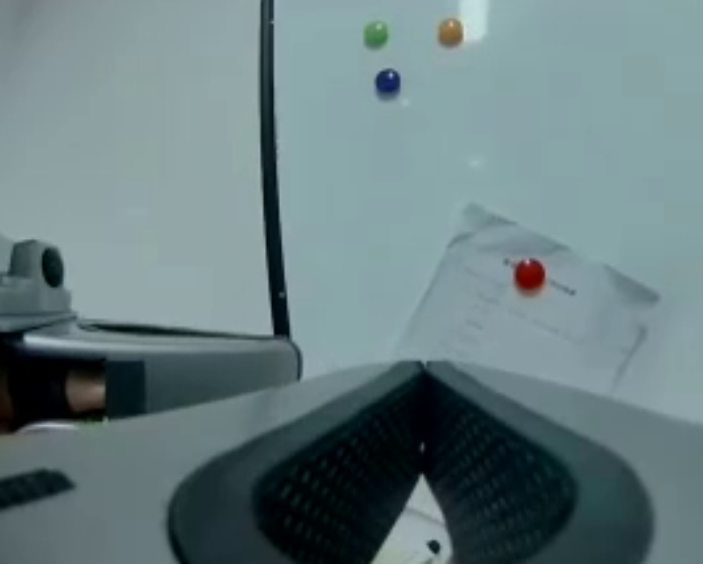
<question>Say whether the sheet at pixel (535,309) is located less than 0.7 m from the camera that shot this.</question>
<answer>Yes.</answer>
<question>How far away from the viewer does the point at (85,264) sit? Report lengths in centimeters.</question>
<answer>53.8</answer>
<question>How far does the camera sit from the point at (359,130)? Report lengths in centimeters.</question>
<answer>41.5</answer>
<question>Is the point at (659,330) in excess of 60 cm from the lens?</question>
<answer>No.</answer>
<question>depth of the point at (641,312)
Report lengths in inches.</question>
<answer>13.1</answer>
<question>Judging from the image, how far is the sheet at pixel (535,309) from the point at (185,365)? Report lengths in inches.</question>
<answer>12.6</answer>
